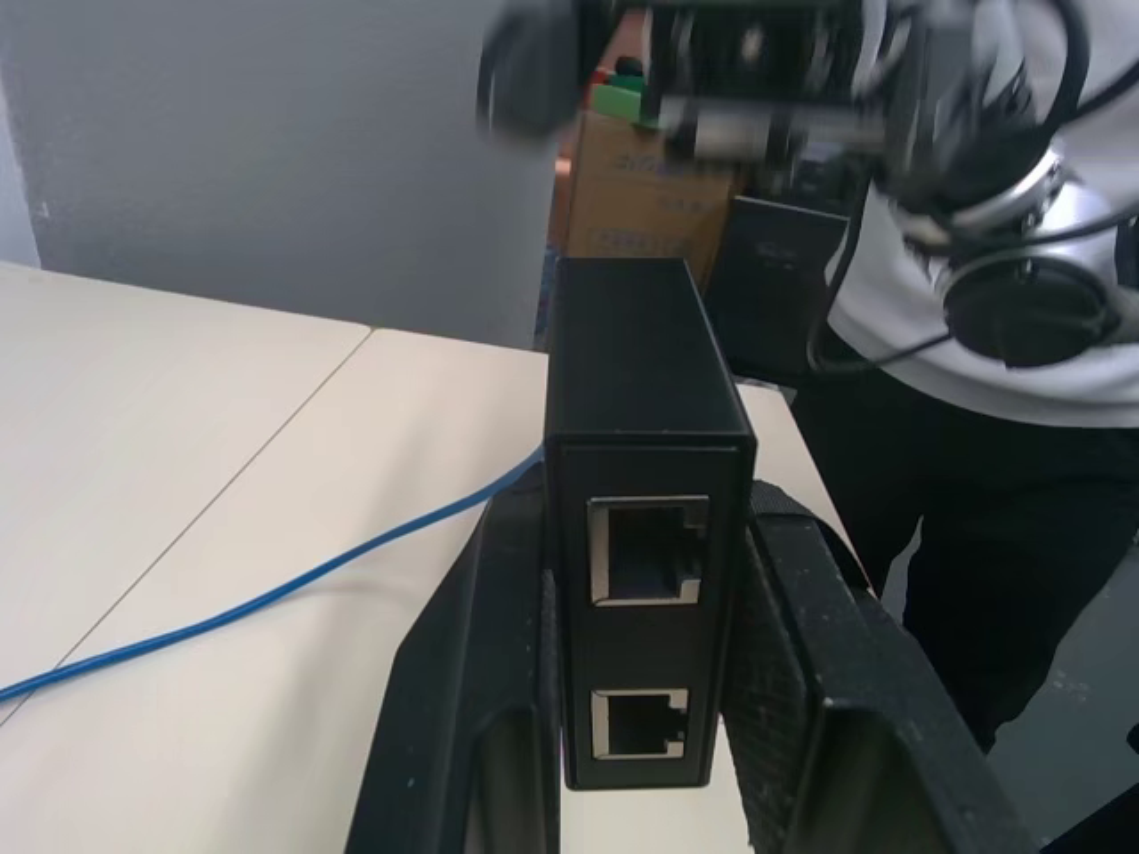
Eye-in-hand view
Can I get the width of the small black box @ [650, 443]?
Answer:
2.0 cm
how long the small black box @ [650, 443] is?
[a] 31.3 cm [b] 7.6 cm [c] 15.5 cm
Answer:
b
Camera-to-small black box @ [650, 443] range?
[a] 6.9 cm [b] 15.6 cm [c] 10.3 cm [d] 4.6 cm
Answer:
a
